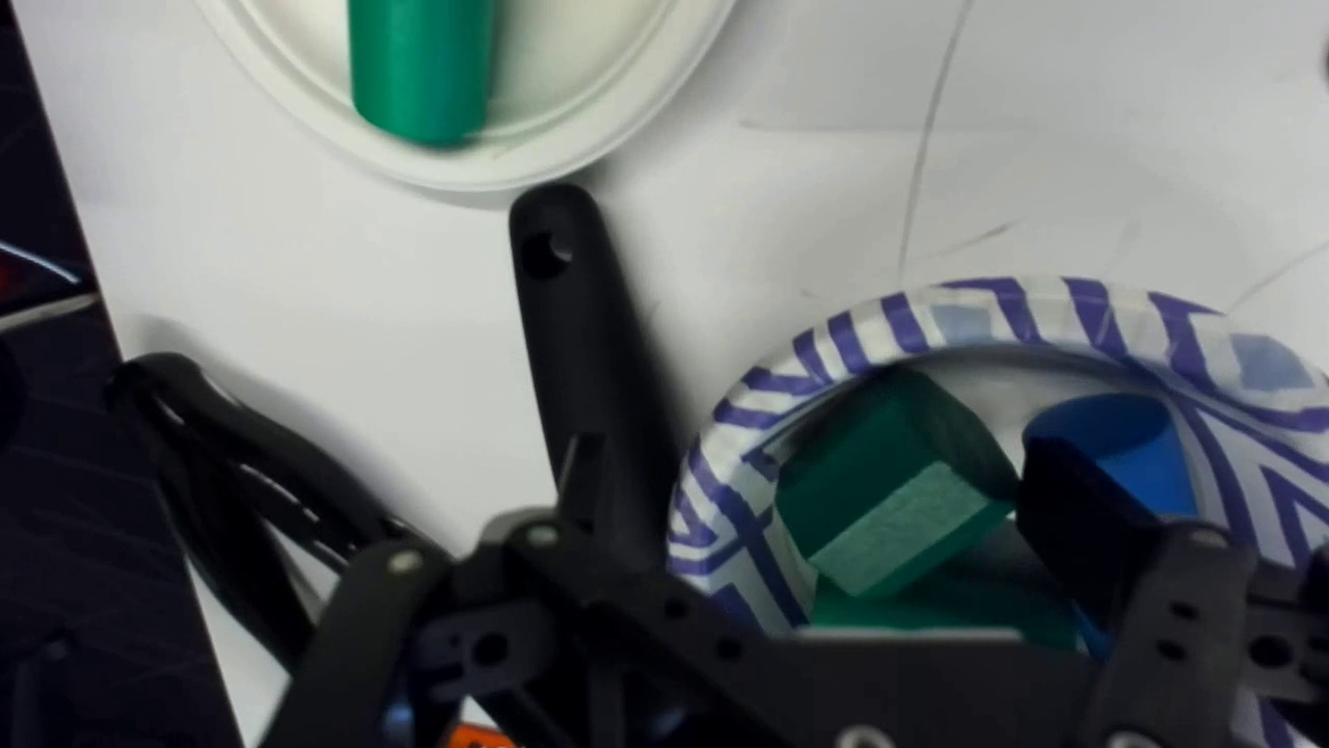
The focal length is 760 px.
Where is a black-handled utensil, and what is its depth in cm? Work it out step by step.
Location: (597, 382)
Opposite edges: (536, 391), (650, 364)
Apparent size = √((650 − 536)² + (391 − 364)²) = 117 px
Actual size ≈ 3.1 cm
Depth = focal length × actual size ÷ apparent size = 760 × 3.1 ÷ 117 = 20.1 cm
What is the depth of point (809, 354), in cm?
15.0
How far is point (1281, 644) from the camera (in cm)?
11.2
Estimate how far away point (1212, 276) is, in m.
0.165
